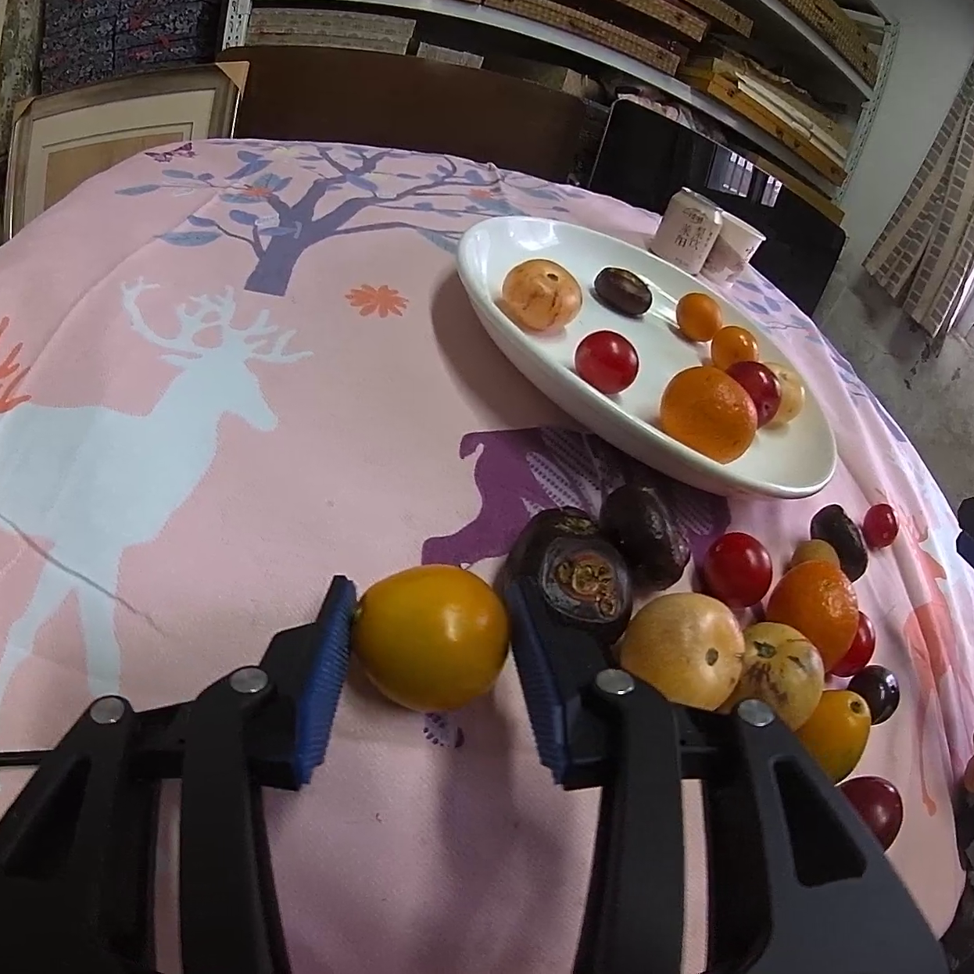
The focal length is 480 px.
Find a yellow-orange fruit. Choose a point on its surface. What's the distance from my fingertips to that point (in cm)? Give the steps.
Where the fingertips would meet: at (428, 598), depth ≈ 13.1 cm
Yellow-orange fruit: at (434, 636), depth ≈ 10.0 cm
Ahead = object depth − fingertip depth = 10.0 − 13.1 = -3.1 cm
Right of the fingertips ≈ 0.1 cm
Down from the fingertips ≈ 0.1 cm
Straight-line distance = √(ahead² + right² + down²) = √((-3.1)² + 0.1² + 0.1²) = 3.1 cm
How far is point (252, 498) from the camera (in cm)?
14.9
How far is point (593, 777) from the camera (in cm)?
6.3
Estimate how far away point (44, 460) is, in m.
0.13
